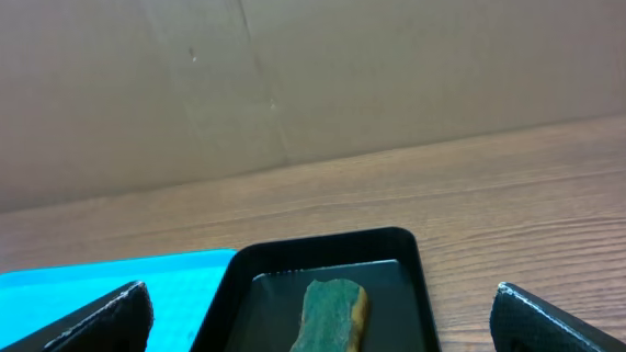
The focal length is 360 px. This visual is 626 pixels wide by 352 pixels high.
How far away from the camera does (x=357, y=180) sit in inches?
21.62

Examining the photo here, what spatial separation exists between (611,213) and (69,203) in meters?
0.91

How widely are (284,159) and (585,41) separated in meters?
0.51

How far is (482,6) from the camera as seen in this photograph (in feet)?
1.65

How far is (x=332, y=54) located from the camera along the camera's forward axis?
55.8 cm

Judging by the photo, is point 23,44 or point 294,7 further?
point 23,44

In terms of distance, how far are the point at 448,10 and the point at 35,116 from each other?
2.476 feet

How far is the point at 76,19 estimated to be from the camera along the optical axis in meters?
0.57

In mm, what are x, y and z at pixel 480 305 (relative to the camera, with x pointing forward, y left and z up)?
(298, -142, -110)

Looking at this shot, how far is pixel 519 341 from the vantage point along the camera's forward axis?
3.22 inches

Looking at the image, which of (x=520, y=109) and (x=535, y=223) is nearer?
(x=535, y=223)

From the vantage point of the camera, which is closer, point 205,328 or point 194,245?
point 205,328

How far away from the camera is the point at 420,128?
601 mm

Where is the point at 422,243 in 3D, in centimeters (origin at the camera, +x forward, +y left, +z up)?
(38.5, -11.9, -7.4)

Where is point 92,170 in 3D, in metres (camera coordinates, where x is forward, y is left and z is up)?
(0.721, 0.445, 0.011)

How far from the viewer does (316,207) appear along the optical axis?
0.50 m

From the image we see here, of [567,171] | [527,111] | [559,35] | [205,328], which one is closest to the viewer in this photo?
[205,328]

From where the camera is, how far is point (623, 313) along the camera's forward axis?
10.35 inches

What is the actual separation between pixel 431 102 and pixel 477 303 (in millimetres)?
362

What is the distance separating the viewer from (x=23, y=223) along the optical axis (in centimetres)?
71.4

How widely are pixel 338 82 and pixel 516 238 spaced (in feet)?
1.15

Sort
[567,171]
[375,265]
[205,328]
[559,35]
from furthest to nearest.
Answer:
[559,35]
[567,171]
[375,265]
[205,328]

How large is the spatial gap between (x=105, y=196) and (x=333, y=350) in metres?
0.66
